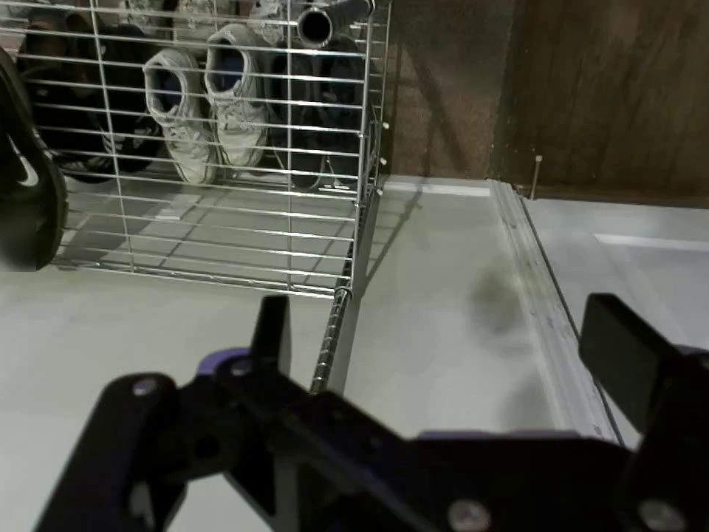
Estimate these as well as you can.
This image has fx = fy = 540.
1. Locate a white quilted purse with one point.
This image doesn't seem to have a white quilted purse in it.
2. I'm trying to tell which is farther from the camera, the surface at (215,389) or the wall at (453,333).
The wall at (453,333)
